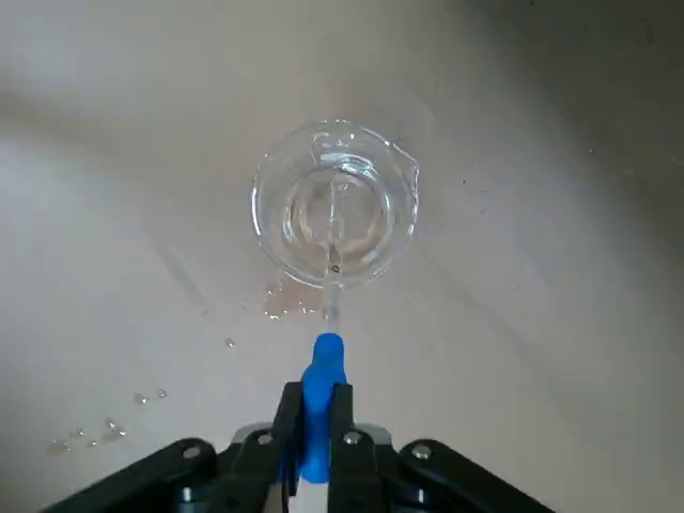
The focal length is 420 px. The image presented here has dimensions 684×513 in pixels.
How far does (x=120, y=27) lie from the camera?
0.339 m

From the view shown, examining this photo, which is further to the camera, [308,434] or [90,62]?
[90,62]

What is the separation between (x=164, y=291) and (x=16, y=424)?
0.568 ft

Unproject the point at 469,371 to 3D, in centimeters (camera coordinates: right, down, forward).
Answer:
(10.6, 9.5, 34.7)

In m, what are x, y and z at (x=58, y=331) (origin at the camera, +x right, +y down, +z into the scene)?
(-0.242, 0.062, 0.349)

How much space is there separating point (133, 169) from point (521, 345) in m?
0.356

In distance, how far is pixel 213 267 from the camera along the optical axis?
13.60 inches

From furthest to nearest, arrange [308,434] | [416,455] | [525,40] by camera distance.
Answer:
[525,40], [308,434], [416,455]

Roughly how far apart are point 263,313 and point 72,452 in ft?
0.674

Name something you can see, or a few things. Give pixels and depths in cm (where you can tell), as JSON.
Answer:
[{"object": "pipette", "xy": [323, 370], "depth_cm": 15.3}, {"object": "clear beaker", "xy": [333, 206]}]

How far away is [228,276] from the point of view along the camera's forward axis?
1.134 ft

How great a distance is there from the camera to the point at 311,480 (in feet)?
0.434

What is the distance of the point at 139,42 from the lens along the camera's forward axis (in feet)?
1.114

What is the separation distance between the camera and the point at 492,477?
0.093 m

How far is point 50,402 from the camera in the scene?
0.351 metres

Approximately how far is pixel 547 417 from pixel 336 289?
0.690 ft

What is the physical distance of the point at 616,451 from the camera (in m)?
0.349
